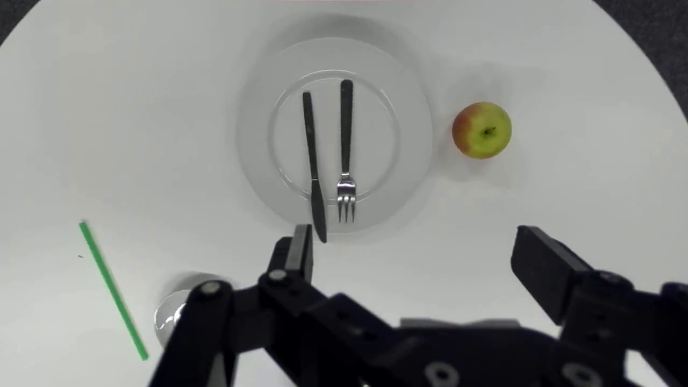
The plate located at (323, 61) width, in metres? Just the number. 0.256
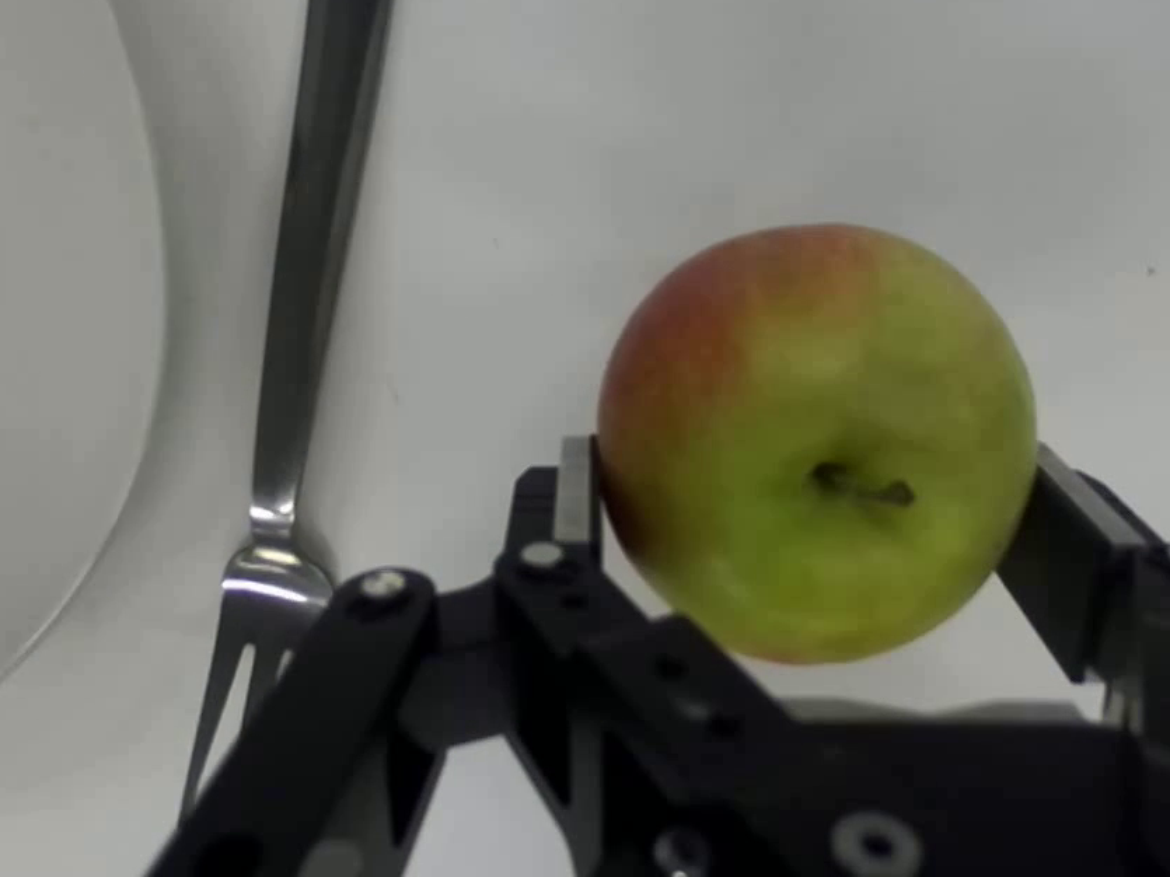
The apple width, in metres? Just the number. 0.065
